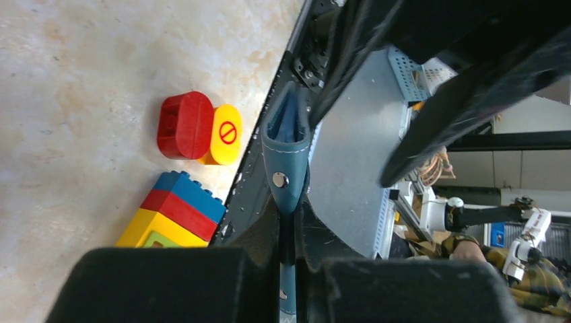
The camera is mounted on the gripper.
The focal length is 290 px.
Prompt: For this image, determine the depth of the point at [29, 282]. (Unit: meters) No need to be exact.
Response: 0.20 meters.

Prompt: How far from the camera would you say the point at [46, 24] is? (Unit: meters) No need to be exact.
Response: 0.21 meters.

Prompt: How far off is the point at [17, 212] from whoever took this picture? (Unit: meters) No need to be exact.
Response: 0.19 meters.

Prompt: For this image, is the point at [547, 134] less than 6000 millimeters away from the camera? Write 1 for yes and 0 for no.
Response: 1

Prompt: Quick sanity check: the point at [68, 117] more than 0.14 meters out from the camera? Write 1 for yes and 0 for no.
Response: 1

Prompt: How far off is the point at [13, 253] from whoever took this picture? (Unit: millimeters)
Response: 192 millimeters.

